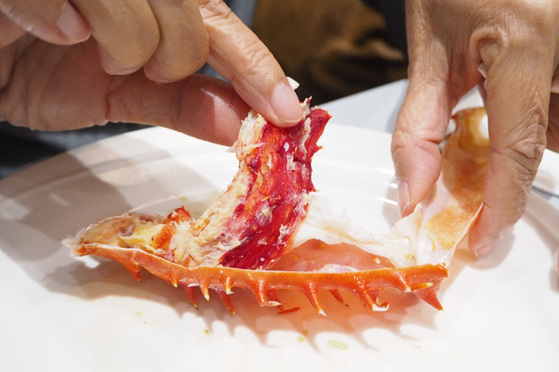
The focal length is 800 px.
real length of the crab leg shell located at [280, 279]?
About 0.120 metres
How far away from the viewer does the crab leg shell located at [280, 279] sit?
About 0.264 metres
